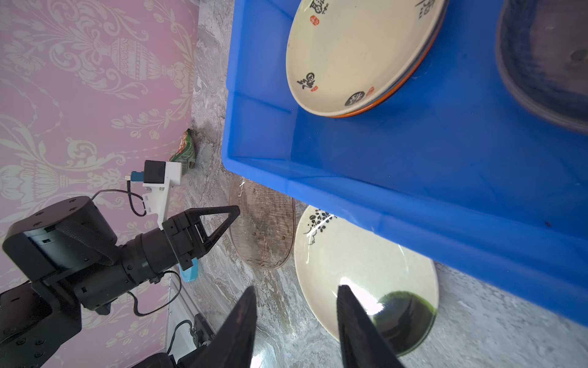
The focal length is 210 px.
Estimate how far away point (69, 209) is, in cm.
22.4
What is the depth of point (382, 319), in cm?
19.8
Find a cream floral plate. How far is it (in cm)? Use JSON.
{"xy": [341, 254], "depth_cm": 23.3}
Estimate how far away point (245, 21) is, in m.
0.203
